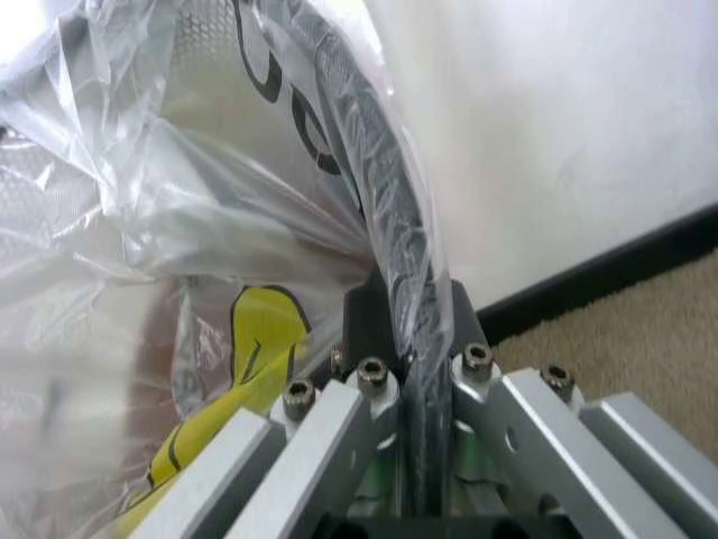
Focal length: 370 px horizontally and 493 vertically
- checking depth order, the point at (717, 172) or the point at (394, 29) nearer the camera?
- the point at (394, 29)
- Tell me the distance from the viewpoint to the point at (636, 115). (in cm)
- around 39.0 cm
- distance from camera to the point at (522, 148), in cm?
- around 40.1 cm
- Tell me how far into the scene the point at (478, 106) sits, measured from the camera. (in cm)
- around 38.3 cm
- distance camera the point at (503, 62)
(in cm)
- around 36.7 cm
